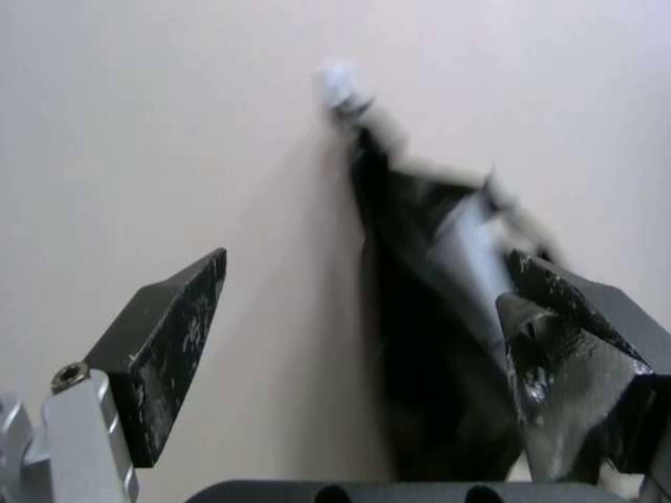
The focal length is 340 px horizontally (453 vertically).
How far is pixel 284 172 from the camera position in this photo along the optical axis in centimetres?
41.9

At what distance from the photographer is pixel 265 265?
1.345 feet

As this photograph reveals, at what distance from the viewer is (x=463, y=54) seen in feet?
1.66

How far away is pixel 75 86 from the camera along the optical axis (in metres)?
0.35

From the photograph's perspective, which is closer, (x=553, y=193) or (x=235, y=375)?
(x=235, y=375)

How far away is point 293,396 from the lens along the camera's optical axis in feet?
1.37

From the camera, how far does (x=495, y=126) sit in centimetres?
53.0

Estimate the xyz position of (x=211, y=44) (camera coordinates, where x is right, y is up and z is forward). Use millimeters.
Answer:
(-145, 181, 390)

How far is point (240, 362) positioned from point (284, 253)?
10.9 cm

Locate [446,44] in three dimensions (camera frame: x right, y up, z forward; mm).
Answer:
(157, 229, 497)

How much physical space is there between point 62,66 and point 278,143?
0.22 meters

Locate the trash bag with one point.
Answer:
(427, 335)

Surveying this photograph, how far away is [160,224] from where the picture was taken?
0.37 m

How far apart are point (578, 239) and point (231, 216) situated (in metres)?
0.55

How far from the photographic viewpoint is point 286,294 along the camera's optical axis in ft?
1.37

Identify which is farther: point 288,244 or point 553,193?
point 553,193

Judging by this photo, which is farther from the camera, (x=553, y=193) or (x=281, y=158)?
(x=553, y=193)

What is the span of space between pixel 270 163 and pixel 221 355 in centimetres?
17.8
